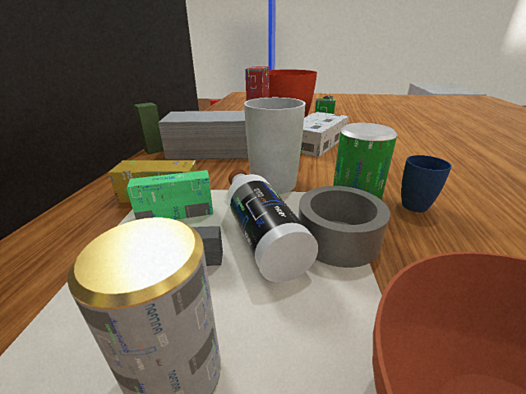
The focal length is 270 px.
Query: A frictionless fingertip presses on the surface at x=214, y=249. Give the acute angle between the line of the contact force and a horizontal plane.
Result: 0 deg
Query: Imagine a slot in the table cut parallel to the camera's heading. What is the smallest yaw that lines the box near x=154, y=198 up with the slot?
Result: 75 deg
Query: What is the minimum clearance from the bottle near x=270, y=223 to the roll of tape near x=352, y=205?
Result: 0.2 inches
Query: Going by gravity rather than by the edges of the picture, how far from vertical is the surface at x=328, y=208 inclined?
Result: 0 deg
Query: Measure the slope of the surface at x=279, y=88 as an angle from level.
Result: 84 deg
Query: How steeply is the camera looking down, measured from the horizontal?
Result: 30 deg
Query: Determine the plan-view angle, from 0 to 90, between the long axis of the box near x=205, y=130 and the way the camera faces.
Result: 89 deg
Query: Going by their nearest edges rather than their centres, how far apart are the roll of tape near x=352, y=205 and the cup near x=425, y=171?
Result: 3.0 inches
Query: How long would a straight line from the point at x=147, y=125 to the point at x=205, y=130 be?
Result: 5.4 inches
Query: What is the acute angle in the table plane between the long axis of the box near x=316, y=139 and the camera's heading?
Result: 34 deg
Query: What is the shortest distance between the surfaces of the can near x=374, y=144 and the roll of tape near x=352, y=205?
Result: 0.9 inches
